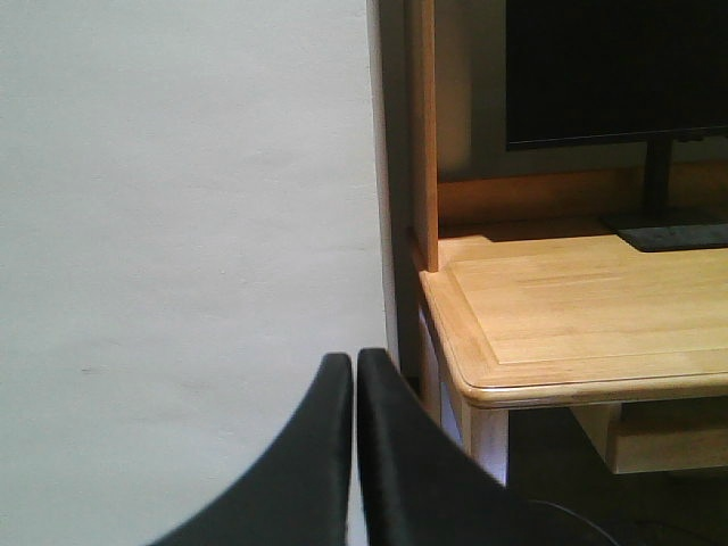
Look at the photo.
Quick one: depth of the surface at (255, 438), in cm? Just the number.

90.3

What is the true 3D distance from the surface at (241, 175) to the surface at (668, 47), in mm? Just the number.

615

